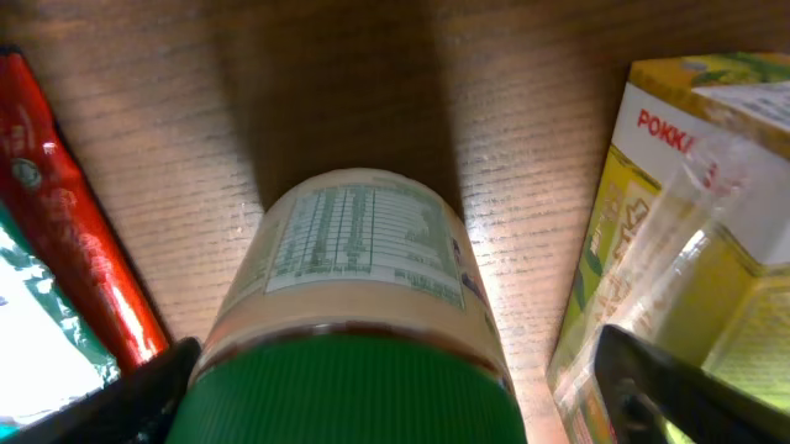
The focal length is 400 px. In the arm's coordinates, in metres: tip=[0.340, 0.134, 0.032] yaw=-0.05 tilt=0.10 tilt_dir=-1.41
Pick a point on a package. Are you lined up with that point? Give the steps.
Package: pixel (681, 278)
Going straight down, the gripper lands at: (389, 260)
Offset right in the image ≈ 0.062 m
Offset up in the image ≈ 0.025 m, ignoring height (the point only appears below the landing spot because of the viewpoint)
Image right, in the arm's axes = (cos(yaw), sin(yaw)) = (cos(-0.05), sin(-0.05)) = (0.999, -0.050)
Image up, in the arm's axes = (-sin(yaw), cos(yaw)) = (0.050, 0.999)
Move = offset right · image right + offset up · image up = 0.062 · (0.999, -0.050) + 0.025 · (0.050, 0.999) = (0.063, 0.022) m
New position = tip + move = (0.340, 0.134) + (0.063, 0.022) = (0.403, 0.156) m
Length of the move = √(0.063² + 0.022²) = 0.067 m
Lined up (within 0.02 m)? 0.067 ≥ 0.02, so no
